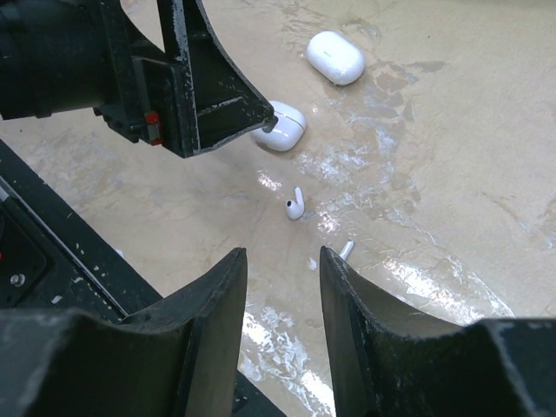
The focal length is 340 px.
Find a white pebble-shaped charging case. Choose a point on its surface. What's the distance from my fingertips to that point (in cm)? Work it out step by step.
Where the fingertips would meet: pixel (281, 255), depth ≈ 14.9 cm
White pebble-shaped charging case: pixel (331, 54), depth ≈ 33.2 cm
Ahead = object depth - fingertip depth = 33.2 - 14.9 = 18.3 cm
Right of the fingertips ≈ 4.7 cm
Down from the fingertips ≈ -17.4 cm
Distance = sqrt(ahead^2 + right^2 + down^2) = sqrt(18.3^2 + 4.7^2 + (-17.4)^2) = 25.7 cm
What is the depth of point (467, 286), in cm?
25.8
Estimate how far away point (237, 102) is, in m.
0.225
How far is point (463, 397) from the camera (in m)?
0.036
